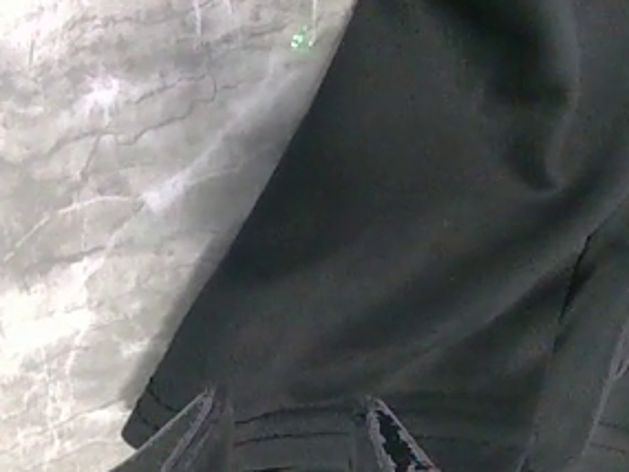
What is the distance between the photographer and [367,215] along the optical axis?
0.191 m

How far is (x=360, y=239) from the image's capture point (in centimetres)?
19.3

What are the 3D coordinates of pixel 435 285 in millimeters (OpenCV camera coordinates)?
(29, 12, 205)

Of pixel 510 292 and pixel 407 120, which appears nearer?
pixel 407 120

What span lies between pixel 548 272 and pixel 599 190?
0.081 ft

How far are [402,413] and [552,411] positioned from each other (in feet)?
0.126

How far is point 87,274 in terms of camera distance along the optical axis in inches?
7.13

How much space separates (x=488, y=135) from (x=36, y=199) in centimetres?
9.5

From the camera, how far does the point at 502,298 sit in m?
0.208

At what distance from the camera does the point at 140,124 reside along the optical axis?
0.554 ft

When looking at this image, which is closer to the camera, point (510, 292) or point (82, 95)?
point (82, 95)

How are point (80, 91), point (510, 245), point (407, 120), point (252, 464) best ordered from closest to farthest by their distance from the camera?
1. point (80, 91)
2. point (407, 120)
3. point (510, 245)
4. point (252, 464)

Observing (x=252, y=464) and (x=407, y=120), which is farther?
(x=252, y=464)

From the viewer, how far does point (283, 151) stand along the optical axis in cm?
18.3

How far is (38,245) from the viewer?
0.571 ft

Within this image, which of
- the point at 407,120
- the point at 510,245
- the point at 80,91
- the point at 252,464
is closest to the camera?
the point at 80,91

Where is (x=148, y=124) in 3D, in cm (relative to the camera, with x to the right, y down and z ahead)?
(-3.2, -2.1, 16.9)

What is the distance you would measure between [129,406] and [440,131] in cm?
9.6

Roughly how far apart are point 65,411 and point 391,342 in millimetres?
80

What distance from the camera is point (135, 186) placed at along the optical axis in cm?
17.5

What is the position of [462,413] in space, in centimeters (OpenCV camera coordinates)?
(3.9, 4.6, 22.2)

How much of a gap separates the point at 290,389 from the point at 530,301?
0.064 meters

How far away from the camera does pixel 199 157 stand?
0.177m
